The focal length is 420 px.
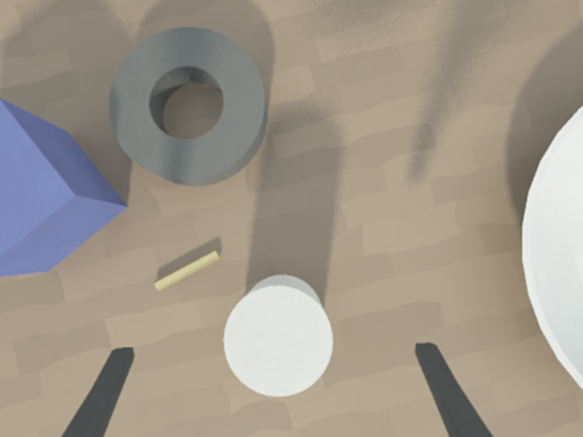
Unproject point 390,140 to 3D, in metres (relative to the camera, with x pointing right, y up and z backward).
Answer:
(0.046, 0.036, -0.194)

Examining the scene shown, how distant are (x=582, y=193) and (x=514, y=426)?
0.348 feet

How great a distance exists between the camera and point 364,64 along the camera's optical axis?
0.196m

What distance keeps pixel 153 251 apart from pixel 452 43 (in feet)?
0.558

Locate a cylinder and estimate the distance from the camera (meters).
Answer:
[279,337], 0.140 meters

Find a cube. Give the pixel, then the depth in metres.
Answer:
(28, 193), 0.146 metres

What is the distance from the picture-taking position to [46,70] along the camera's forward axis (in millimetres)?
197

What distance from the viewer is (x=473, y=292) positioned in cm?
19.0

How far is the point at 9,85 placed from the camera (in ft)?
0.646

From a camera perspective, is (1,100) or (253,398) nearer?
(1,100)

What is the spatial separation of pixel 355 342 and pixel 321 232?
5.2 centimetres

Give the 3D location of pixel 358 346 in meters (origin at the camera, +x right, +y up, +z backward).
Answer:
(0.030, -0.057, -0.188)

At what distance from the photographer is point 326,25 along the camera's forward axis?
198 mm

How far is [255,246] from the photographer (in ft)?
0.628

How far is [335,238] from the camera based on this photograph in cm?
19.2

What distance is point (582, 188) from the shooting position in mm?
185

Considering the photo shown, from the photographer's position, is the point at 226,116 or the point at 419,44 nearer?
the point at 226,116

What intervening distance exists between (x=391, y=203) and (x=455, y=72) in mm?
69
